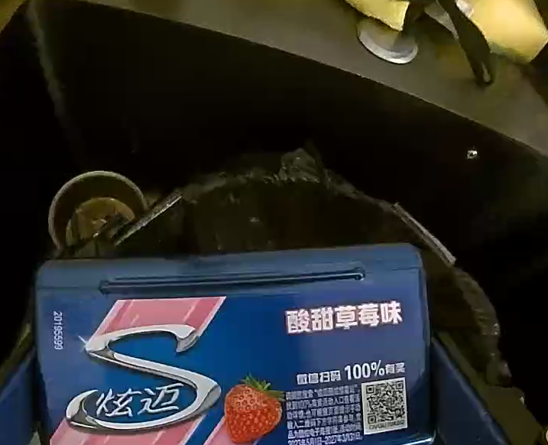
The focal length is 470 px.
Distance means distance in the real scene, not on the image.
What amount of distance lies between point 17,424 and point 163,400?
33 millimetres

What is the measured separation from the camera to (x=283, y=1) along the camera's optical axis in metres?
0.242

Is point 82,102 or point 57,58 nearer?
point 57,58

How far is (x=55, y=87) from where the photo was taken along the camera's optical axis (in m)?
0.273

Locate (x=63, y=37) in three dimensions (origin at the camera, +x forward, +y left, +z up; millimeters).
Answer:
(239, 120, 107)

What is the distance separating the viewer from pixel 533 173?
0.841 feet

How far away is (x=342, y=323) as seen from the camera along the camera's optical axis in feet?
0.333

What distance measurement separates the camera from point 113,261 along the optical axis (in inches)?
3.91

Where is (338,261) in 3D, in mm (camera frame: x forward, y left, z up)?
(106, -14, -9)

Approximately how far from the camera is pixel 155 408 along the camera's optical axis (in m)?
0.092

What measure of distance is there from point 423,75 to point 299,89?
0.226ft

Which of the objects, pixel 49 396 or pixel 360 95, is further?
pixel 360 95

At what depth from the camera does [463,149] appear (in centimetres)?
25.7

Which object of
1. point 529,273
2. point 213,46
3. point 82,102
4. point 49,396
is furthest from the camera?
point 529,273

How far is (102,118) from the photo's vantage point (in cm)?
29.8

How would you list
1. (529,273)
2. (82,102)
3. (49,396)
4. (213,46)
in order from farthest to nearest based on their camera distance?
(529,273)
(82,102)
(213,46)
(49,396)

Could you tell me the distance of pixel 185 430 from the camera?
0.302 feet

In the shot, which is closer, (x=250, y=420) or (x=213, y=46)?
(x=250, y=420)

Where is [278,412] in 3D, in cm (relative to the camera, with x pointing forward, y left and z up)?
(9.5, -0.1, -4.0)

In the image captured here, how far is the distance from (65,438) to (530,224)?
1.018 ft

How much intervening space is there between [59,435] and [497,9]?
11.82 inches

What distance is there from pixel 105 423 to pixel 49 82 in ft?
0.801
